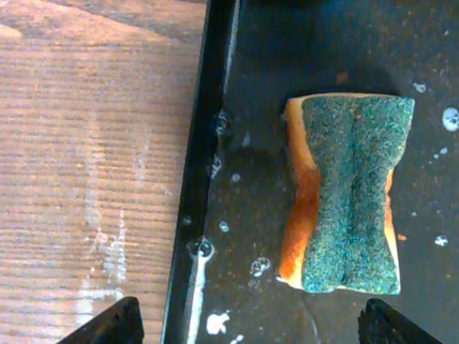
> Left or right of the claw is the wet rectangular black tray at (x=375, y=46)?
Easy: right.
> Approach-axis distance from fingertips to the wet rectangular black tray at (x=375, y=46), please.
About 116 mm.
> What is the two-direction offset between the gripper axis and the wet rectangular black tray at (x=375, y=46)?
You'd move 62 mm to the right and 62 mm up.
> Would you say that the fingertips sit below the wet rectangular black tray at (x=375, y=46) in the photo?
Yes.
